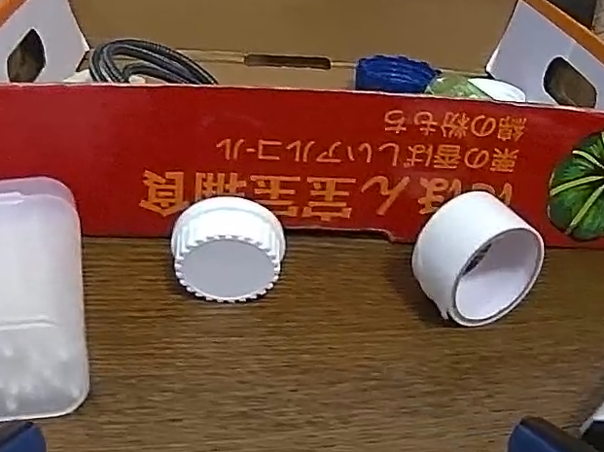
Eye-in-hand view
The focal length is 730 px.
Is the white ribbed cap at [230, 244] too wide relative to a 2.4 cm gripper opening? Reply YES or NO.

YES

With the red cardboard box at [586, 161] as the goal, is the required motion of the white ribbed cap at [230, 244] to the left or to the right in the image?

Right

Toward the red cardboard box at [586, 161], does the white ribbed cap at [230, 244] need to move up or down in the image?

Up

